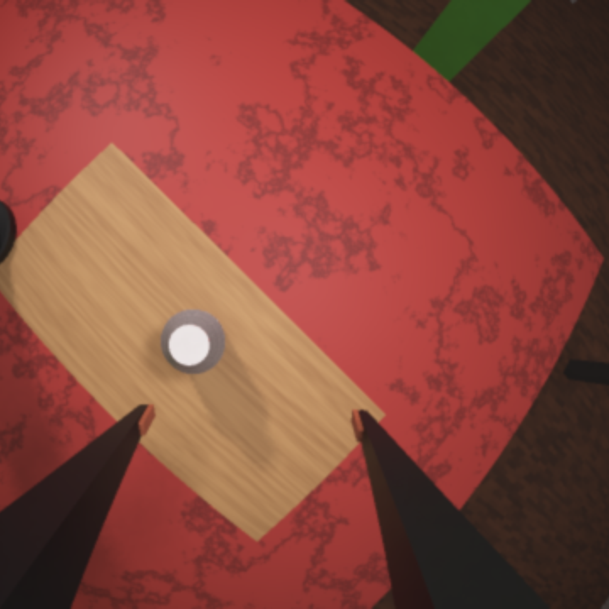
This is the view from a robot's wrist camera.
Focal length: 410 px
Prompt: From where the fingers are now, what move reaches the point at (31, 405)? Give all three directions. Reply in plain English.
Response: The displacement from the fingertips to the point at (31, 405) in the end-effector frame is 11 inches left, 6 inches down and 9 inches forward.

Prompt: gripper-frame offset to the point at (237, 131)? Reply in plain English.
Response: To land the fingertips on the point at (237, 131), translate the gripper 2 inches left, 6 inches up and 14 inches forward.

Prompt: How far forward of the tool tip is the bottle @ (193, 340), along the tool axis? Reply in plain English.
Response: Only counting the approach direction, the bottle @ (193, 340) is forward of the fingertip plane by 6 inches.

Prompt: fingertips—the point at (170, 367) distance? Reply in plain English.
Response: From the end effector fingertips to the point at (170, 367) it is 12 inches.

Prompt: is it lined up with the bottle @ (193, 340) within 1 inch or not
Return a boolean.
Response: false

